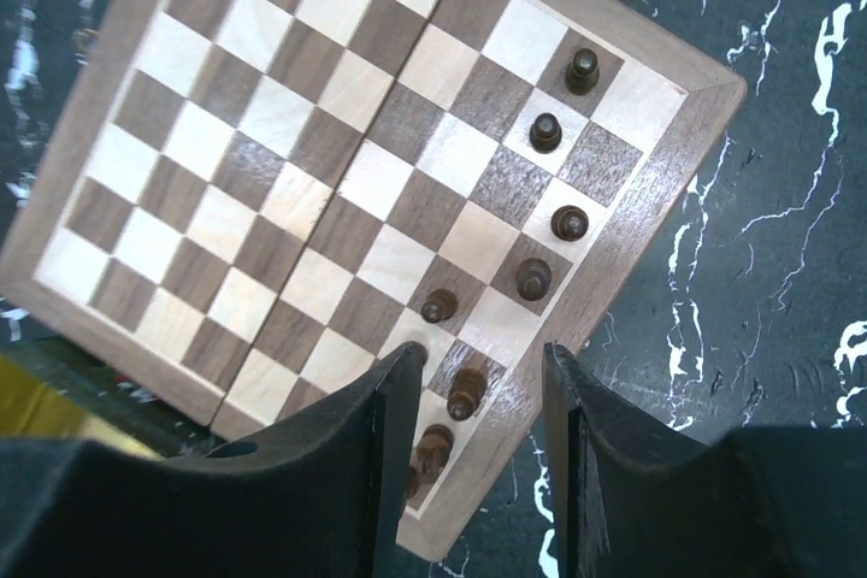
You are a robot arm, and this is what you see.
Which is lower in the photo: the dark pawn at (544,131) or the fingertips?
The fingertips.
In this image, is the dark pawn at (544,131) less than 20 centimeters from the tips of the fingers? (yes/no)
Yes.
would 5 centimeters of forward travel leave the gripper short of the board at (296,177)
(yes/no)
Yes.
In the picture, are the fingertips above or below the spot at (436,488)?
Above.
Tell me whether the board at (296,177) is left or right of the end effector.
Left.
